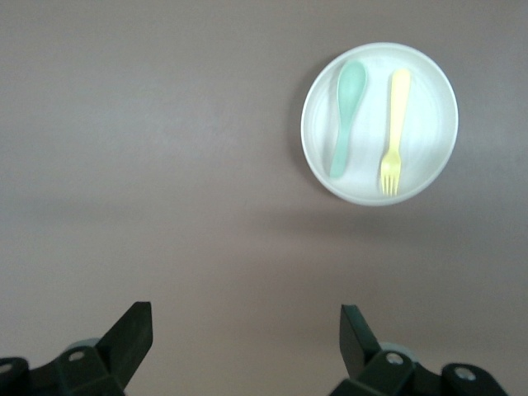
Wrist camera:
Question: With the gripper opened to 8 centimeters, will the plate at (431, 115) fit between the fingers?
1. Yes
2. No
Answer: 2

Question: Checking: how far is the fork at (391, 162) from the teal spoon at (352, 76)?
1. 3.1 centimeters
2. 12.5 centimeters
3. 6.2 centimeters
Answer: 2

